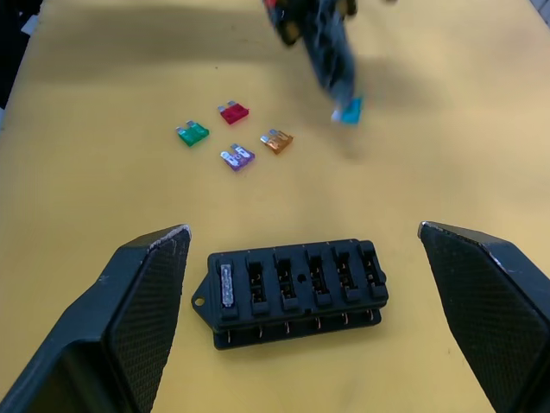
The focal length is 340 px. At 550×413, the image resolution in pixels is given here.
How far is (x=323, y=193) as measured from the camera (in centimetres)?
23.2

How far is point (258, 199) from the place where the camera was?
22.4 centimetres

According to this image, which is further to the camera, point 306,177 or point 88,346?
point 306,177

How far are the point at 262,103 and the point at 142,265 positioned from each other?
0.706 feet

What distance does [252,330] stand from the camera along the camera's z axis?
0.175 m

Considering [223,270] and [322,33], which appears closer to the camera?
[223,270]

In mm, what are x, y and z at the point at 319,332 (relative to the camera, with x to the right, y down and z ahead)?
(23, 66, 179)

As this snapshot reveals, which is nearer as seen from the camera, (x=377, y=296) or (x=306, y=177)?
(x=377, y=296)

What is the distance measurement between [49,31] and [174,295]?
29.2cm

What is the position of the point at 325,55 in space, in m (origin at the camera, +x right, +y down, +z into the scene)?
(0.034, -0.103, 0.232)

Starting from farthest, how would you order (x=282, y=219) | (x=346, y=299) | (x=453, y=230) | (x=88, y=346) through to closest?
(x=282, y=219) > (x=346, y=299) > (x=453, y=230) > (x=88, y=346)

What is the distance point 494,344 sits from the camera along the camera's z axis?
0.071m

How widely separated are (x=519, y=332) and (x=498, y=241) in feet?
0.070

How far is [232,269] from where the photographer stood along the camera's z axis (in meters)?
0.171

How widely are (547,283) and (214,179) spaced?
0.189 m

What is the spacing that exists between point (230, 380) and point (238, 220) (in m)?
0.090

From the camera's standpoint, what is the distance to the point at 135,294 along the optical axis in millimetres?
66

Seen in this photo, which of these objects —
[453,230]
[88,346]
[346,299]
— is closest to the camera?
[88,346]

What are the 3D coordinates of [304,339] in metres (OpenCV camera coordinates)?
(0.016, 0.073, 0.187)

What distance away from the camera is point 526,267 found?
0.069 m

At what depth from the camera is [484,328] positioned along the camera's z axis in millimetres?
74

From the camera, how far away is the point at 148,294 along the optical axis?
71 mm

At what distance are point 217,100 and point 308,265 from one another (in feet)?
0.497
